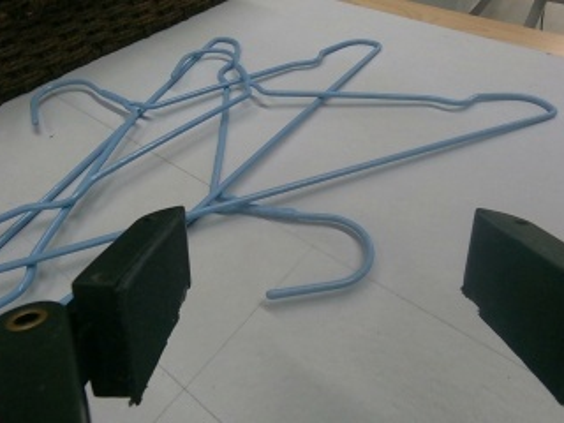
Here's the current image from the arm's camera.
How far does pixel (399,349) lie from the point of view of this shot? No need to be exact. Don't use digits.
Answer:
one hundred sixty-seven millimetres
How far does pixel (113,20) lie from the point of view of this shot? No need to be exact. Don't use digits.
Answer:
three hundred fifty-three millimetres
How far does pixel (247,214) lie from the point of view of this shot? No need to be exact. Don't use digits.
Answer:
two hundred twenty-four millimetres
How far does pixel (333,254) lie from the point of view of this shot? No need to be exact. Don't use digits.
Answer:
two hundred two millimetres
